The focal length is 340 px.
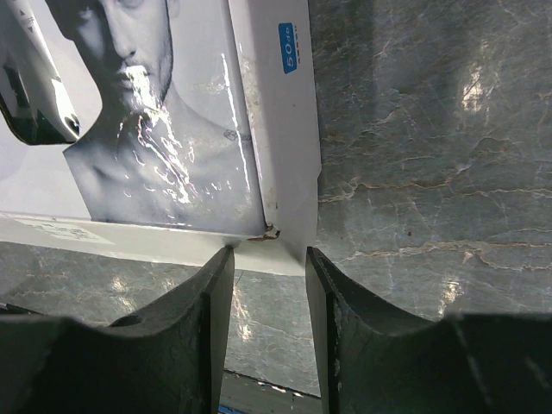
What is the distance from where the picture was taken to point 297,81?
0.413 ft

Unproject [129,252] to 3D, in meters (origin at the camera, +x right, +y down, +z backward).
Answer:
(-0.079, 0.024, -0.183)

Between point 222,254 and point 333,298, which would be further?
point 222,254

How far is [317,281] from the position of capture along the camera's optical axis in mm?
109

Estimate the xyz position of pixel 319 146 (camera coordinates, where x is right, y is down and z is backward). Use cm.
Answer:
(2.2, -3.0, -16.3)

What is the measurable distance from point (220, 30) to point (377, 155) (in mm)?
92

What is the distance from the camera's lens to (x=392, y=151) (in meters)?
0.152

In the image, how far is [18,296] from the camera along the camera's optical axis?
40.7 centimetres

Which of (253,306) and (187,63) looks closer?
(187,63)

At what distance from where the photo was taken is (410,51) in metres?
0.131

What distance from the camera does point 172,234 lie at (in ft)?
0.472

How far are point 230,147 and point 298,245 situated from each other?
5.5 centimetres

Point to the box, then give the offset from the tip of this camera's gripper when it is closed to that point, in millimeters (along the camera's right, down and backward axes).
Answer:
[155, 129], offset (-40, -48, 31)

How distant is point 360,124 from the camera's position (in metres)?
0.152

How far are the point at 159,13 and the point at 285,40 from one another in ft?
0.131

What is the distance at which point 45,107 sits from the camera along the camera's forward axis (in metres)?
0.132

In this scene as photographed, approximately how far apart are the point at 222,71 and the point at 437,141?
0.096 m

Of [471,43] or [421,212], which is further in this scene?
[421,212]
